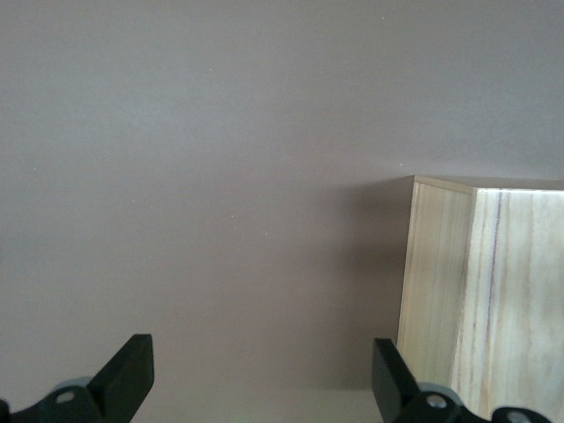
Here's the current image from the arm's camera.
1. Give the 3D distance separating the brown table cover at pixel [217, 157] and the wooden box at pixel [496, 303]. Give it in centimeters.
46.2cm
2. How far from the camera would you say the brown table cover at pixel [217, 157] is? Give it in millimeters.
635mm
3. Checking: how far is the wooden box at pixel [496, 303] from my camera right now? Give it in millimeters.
451mm
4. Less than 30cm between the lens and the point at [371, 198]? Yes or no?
no
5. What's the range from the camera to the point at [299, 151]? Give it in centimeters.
63.2cm
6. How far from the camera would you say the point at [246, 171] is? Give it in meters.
0.638m
